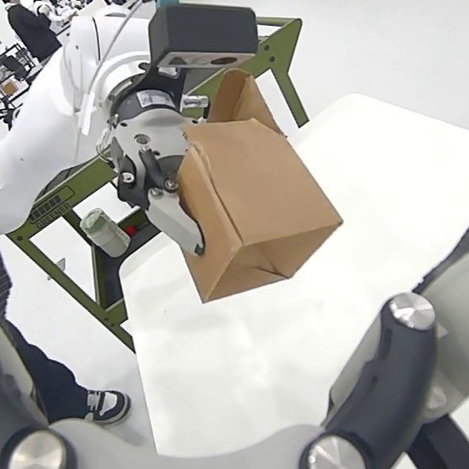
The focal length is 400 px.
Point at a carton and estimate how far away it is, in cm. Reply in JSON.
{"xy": [249, 204], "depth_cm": 25.2}
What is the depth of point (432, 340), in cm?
7.5
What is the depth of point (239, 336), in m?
0.537
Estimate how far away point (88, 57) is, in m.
0.373
